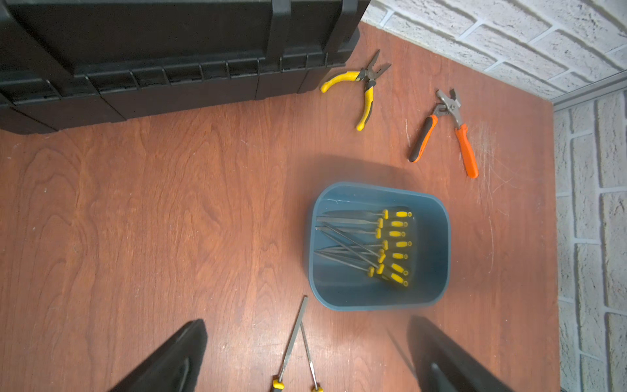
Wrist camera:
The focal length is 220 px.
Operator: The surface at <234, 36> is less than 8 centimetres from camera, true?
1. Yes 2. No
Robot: 2.
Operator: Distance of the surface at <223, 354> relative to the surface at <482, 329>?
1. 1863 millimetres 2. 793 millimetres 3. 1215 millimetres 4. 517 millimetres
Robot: 4.
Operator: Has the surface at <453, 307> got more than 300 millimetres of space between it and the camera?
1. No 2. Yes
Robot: 2.
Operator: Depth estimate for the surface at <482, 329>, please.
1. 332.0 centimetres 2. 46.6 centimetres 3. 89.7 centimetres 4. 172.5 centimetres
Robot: 2.
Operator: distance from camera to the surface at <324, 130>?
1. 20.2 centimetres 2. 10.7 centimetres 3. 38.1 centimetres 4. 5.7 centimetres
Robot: 3.
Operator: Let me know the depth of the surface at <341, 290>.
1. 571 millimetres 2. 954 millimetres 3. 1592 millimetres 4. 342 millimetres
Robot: 4.
